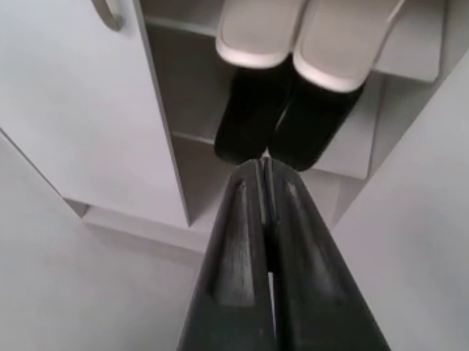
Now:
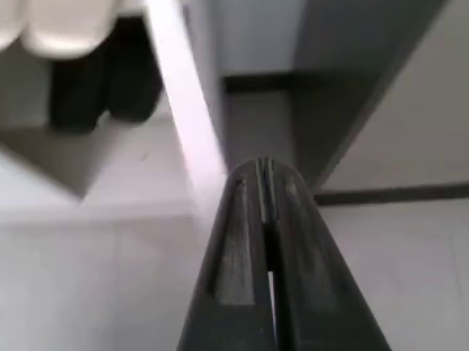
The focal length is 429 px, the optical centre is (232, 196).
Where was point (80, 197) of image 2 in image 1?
[190, 221]
